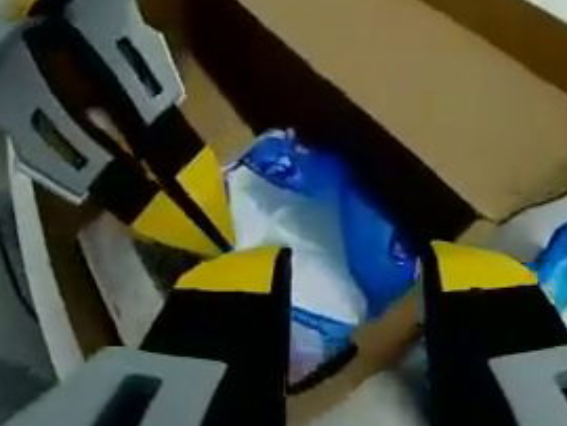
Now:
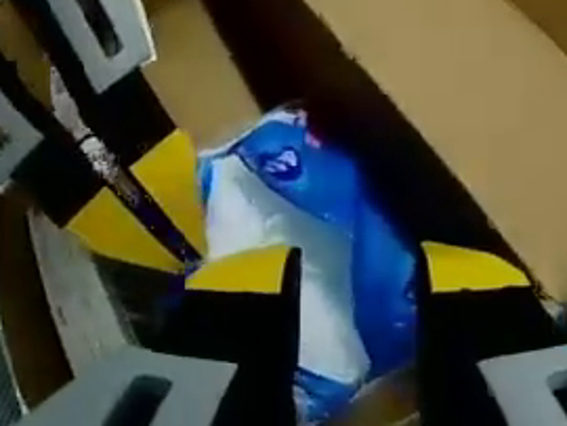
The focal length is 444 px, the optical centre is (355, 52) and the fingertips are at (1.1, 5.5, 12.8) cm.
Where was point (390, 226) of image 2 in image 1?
[372, 204]
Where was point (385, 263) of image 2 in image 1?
[370, 231]
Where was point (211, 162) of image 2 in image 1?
[226, 174]
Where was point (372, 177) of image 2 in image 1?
[354, 171]
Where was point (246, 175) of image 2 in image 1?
[253, 180]
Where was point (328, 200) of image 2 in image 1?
[320, 191]
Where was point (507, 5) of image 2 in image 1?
[453, 23]
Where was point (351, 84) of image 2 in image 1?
[330, 104]
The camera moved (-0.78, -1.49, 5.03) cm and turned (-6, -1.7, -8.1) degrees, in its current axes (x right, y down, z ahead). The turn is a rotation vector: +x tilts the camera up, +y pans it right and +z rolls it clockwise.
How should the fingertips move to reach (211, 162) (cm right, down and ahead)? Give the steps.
In image 1: (226, 174)
Lens distortion: small
Without the rotation = (226, 174) rotated by (6, 1.7, 8.1) degrees = (230, 107)
Parallax in y = 107 − 162 = -55 px
Pixels from centre = 107 − 52 = 55 px
Depth = (focal length × move down − pixels from centre × move ahead) / parallax = (444 × (-1.49) − 55 × 5.03) / (-55) = (-661.56 − 276.65) / (-55) = -938.21 / (-55) = 17.1 cm
Right of the camera ≈ -5.9 cm
Down from the camera ≈ 4.5 cm
Offset = (right, down, depth) − fingertips = (-5.9, 4.5, 17.1) − (1.1, 5.5, 12.8) = (-7.0, -1.0, 4.3) cm
If I closed now, would that point be between the fingertips? no
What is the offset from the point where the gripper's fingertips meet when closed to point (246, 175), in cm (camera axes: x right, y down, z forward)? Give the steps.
In image 1: (253, 180)
Lens distortion: small
Without the rotation = (253, 180) rotated by (6, 1.7, 8.1) degrees = (256, 116)
Parallax in y = 116 − 175 = -59 px
Pixels from centre = 116 − 52 = 64 px
Depth = (focal length × move down − pixels from centre × move ahead) / parallax = (444 × (-1.49) − 64 × 5.03) / (-59) = (-661.56 − 321.92) / (-59) = -983.48 / (-59) = 16.7 cm
Right of the camera ≈ -4.3 cm
Down from the camera ≈ 4.8 cm
Offset = (right, down, depth) − fingertips = (-4.3, 4.8, 16.7) − (1.1, 5.5, 12.8) = (-5.4, -0.7, 3.9) cm
If I closed now, would that point be between the fingertips? no
